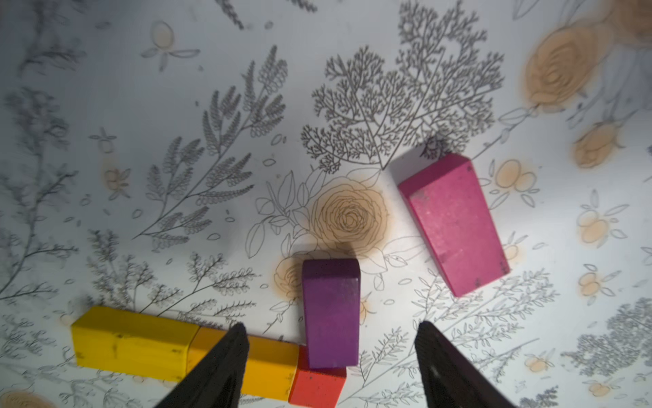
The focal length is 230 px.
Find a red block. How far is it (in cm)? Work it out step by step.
Location: (318, 386)
Endpoints: (295, 374), (343, 385)
Span in the image = √((343 − 295)² + (385 − 374)²) = 49 px
Physical span ≈ 2.9 cm
Distance = focal length × physical span / span in the image = 230 × 2.9 / 49 = 13.6 cm
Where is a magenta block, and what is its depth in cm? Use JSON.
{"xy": [442, 191], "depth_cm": 9.4}
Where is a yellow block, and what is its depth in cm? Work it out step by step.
Location: (121, 340)
Endpoints: (72, 332), (187, 352)
Span in the image = √((187 − 72)² + (352 − 332)²) = 117 px
Physical span ≈ 5.9 cm
Distance = focal length × physical span / span in the image = 230 × 5.9 / 117 = 11.6 cm
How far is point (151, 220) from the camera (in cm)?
11.3
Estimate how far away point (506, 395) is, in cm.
16.2
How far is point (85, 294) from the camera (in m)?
0.128
